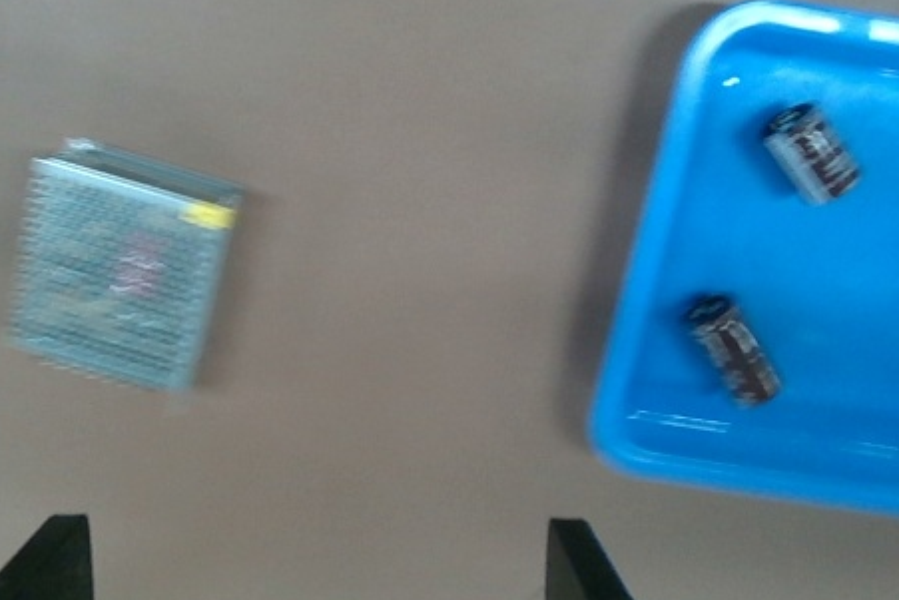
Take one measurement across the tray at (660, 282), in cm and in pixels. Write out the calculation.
Actual size ≈ 26.7 cm
Edges: (789, 498), (863, 13)
Size in pixels = √((863 − 789)² + (498 − 13)²) = 491 px
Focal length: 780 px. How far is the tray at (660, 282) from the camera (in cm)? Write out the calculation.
Depth = focal length × actual size / size in pixels = 780 × 26.7 / 491 = 42.4 cm
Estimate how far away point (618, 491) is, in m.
0.483
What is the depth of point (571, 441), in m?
0.474
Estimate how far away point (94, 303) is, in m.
0.428
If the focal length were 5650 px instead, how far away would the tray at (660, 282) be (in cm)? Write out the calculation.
Depth = focal length × actual size / size in pixels = 5650 × 26.7 / 491 = 307.2 cm
